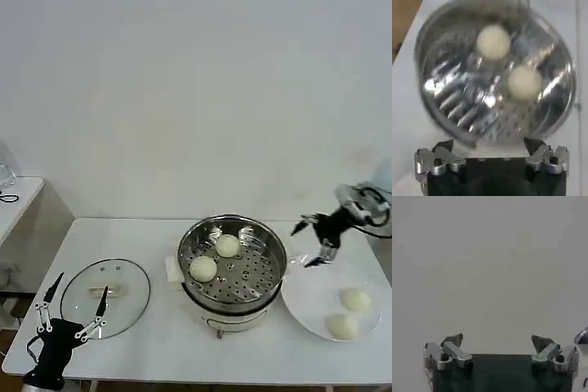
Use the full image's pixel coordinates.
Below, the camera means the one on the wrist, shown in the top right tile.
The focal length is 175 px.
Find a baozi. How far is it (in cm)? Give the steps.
Pixel: (493, 40)
Edges: (481, 31), (506, 53)
Apparent span = √((506 − 481)² + (53 − 31)²) = 33 px
Real span ≈ 7.0 cm
Distance from the camera = focal length × real span ÷ apparent span = 175 × 7.0 ÷ 33 = 37.1 cm
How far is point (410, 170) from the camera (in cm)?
40.8
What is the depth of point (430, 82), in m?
0.336
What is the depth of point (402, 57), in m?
0.510
